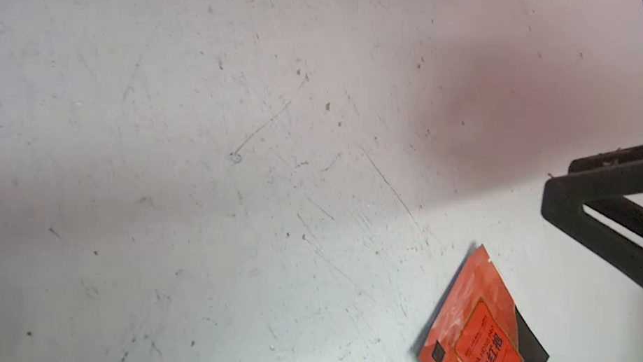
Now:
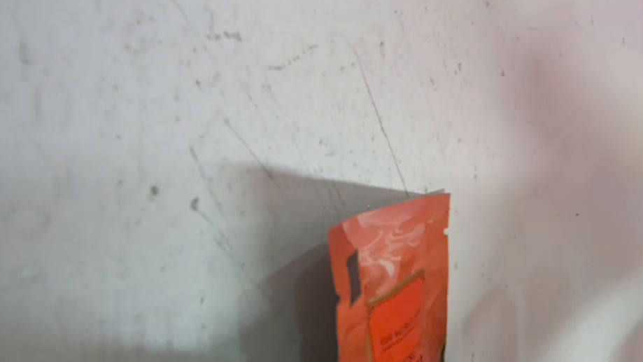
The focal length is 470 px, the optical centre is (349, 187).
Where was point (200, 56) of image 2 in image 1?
[294, 175]
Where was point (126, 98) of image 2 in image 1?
[272, 200]
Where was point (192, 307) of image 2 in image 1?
[311, 279]
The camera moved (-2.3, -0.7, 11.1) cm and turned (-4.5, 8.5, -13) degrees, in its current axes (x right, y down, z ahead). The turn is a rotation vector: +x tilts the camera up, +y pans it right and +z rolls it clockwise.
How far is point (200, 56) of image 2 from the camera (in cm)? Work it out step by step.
In image 1: (294, 175)
Lens distortion: small, but non-square pixels can throw off triangulation
Depth ~ 8.3 cm
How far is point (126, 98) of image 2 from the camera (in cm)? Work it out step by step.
In image 1: (272, 200)
Lens distortion: small
Corrected for the turn = (272, 200) rotated by (4.5, -8.5, 13) degrees = (202, 137)
Shift in x = 202 - 126 = 76 px
Pixels from centre = 202 - 349 = -147 px
Depth = (focal length * move right - pixels from centre * move ahead) / shift = (470 * (-2.3) - (-147) * 11.1) / 76 = (-1081 - (-1631.7)) / 76 = 550.7 / 76 = 7.2 cm
